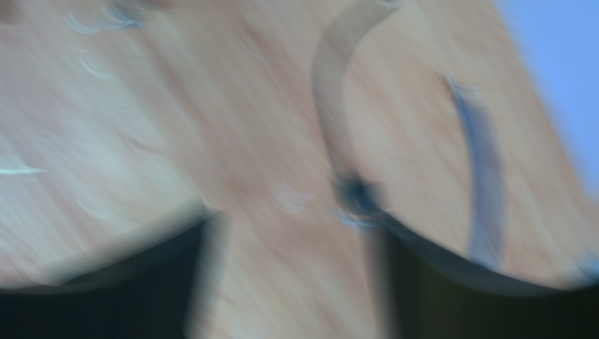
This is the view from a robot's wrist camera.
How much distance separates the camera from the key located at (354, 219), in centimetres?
38.3 cm

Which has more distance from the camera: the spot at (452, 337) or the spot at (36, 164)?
the spot at (36, 164)

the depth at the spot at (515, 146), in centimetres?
47.0 cm

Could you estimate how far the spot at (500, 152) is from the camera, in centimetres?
46.1 cm

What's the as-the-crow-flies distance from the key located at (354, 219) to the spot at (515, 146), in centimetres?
27.6 cm

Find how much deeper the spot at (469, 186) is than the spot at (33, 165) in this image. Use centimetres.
15.1 cm

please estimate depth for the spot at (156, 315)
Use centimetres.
9.1 cm

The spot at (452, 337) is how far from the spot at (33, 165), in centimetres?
34.5 cm

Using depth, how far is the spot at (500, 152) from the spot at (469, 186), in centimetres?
7.4 cm

